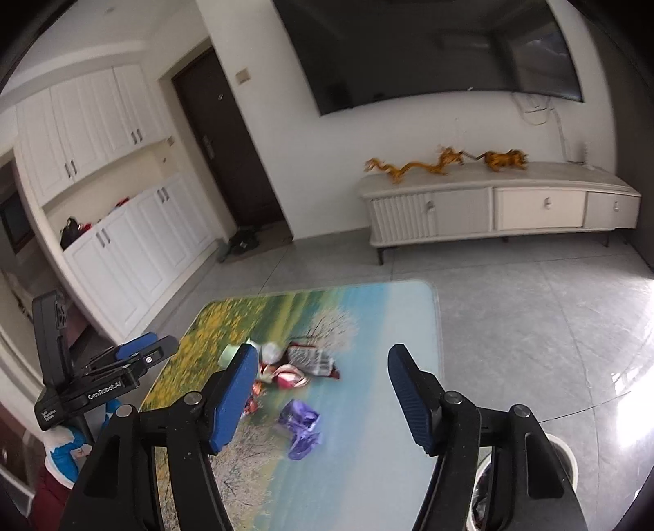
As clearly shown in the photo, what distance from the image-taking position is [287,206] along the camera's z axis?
1.610 m

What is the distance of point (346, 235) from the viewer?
1.610m

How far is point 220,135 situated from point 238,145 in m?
0.233

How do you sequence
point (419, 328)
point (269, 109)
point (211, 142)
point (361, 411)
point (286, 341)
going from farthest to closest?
point (211, 142), point (269, 109), point (286, 341), point (419, 328), point (361, 411)

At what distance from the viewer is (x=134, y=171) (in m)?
1.768

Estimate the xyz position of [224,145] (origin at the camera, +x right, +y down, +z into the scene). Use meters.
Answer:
(-0.951, -1.347, 2.032)

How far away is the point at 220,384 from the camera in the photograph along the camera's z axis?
8.5 cm

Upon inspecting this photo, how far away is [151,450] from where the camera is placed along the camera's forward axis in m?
0.061

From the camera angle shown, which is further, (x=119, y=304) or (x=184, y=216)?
(x=184, y=216)

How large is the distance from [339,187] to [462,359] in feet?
3.702

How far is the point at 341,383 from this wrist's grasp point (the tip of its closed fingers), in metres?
0.242

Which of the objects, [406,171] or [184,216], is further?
[184,216]

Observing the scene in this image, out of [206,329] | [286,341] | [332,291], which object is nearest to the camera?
[286,341]

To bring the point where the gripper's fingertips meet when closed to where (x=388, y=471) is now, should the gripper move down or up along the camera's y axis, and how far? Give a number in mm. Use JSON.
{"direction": "down", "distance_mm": 178}

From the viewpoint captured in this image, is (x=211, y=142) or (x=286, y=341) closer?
(x=286, y=341)

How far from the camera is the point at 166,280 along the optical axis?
1915 mm

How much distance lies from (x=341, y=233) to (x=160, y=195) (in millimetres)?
1673

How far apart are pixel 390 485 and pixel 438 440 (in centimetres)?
23.2

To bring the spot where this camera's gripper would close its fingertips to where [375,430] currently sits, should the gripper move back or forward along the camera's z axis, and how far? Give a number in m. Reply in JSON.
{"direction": "forward", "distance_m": 0.142}

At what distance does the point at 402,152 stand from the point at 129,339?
2.290m

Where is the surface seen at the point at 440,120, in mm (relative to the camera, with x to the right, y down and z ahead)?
(593, -830, 970)

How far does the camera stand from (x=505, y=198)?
0.882 meters

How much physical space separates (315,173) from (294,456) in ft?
4.679

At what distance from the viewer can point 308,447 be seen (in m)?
0.269

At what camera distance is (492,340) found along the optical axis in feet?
2.467

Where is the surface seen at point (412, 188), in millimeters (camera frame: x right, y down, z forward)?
(397, -424, 1010)

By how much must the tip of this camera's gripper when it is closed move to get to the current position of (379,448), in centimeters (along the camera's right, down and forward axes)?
(6.7, 16.0, 12.0)
